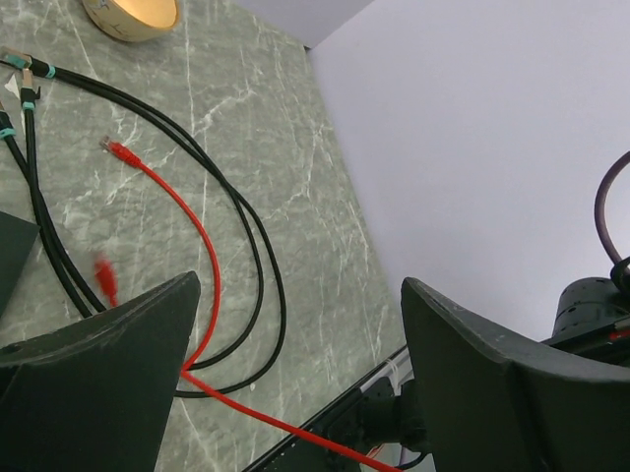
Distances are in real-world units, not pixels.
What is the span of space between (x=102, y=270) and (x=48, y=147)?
0.13 meters

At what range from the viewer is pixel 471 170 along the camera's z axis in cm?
73.7

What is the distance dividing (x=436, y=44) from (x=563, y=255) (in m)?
0.46

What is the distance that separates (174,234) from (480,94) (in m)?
0.61

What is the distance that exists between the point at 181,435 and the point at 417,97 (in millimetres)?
718

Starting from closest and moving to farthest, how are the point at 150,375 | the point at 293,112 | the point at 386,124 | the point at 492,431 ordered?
the point at 492,431
the point at 150,375
the point at 293,112
the point at 386,124

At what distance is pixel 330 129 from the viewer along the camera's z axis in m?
0.84

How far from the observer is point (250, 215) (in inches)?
21.35

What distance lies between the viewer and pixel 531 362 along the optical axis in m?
0.07

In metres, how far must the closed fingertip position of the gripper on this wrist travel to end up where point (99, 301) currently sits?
0.28

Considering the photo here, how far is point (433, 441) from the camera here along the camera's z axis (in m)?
0.11

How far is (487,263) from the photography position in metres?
0.73

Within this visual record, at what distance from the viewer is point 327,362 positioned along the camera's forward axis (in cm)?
56.6

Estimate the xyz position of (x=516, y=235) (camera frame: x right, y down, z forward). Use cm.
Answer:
(37.2, -0.6, 70.4)

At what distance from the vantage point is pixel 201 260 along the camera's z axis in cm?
45.1

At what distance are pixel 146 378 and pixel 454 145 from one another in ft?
2.47

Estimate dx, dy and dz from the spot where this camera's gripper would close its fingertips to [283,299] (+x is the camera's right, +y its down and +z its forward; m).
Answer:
(-0.036, 0.066, 0.383)

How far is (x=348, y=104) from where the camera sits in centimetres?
87.4

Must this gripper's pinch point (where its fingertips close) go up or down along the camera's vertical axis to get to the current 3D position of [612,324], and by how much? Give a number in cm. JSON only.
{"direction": "down", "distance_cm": 3.2}

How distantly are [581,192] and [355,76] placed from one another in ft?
1.65

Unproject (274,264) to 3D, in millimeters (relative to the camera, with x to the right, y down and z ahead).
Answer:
(-55, 36, 543)

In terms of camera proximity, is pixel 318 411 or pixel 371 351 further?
pixel 371 351

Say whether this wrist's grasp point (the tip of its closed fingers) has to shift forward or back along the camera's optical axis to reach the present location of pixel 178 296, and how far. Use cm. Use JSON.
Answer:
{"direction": "back", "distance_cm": 2.0}

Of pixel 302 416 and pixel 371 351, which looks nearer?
pixel 302 416

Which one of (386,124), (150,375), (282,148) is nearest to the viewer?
(150,375)

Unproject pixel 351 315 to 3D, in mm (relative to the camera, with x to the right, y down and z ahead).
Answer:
(65, 131, 660)

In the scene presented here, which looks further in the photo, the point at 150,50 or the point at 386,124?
the point at 386,124
